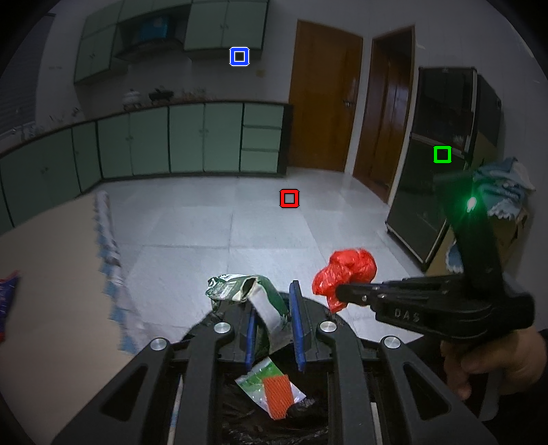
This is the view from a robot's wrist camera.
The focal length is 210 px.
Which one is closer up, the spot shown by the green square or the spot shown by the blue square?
The spot shown by the green square.

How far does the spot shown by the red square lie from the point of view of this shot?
165 cm.

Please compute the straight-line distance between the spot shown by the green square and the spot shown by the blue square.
212 cm.

